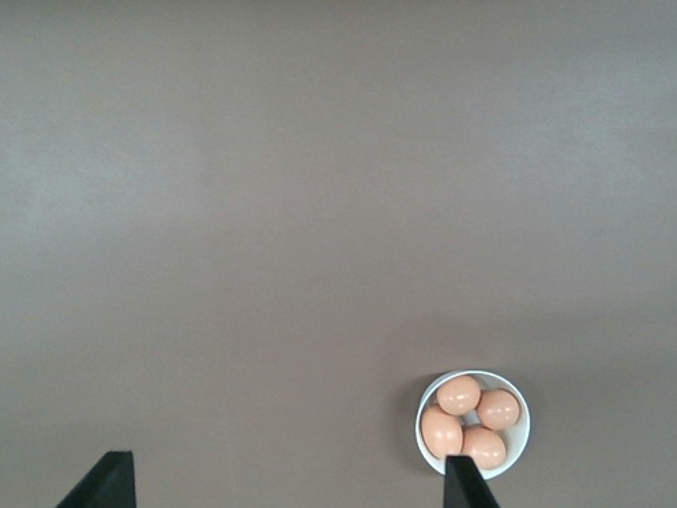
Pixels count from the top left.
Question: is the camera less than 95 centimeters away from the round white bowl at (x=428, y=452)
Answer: Yep.

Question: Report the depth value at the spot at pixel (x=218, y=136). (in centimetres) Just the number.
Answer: 55.7

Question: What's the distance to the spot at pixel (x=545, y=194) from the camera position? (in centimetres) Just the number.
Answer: 57.1

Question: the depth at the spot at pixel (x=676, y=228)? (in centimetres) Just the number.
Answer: 57.7

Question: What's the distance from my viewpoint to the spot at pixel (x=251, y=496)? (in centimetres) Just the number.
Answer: 58.0

